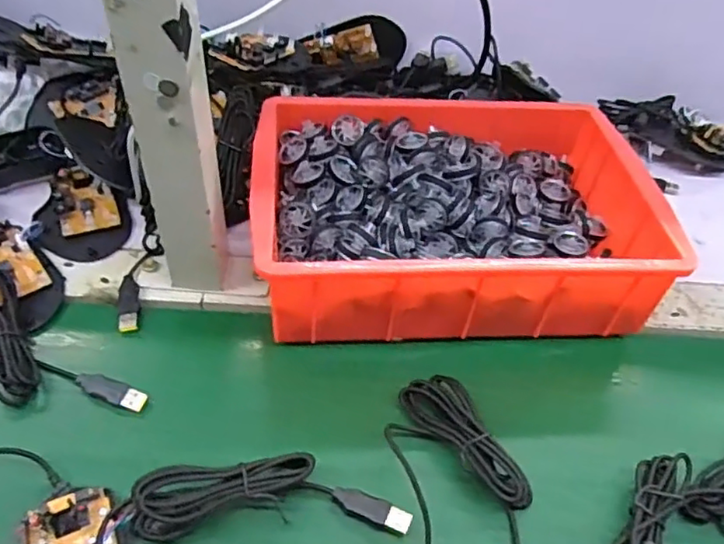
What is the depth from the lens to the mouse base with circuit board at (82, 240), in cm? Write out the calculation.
Edges: (46, 200), (126, 242)
Actual size parallel to the image plane ≈ 7.4 cm
Apparent size = √((126 − 46)² + (242 − 200)²) = 90 px
Focal length ≈ 610 px
Distance = focal length × actual size ÷ apparent size = 610 × 7.4 ÷ 90 = 50.2 cm
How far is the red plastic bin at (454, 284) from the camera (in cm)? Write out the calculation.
Edges: (250, 242), (690, 242)
Actual size parallel to the image plane ≈ 34.8 cm
Apparent size = 690 − 250 = 440 px
Distance = focal length × actual size ÷ apparent size = 610 × 34.8 ÷ 440 = 48.2 cm
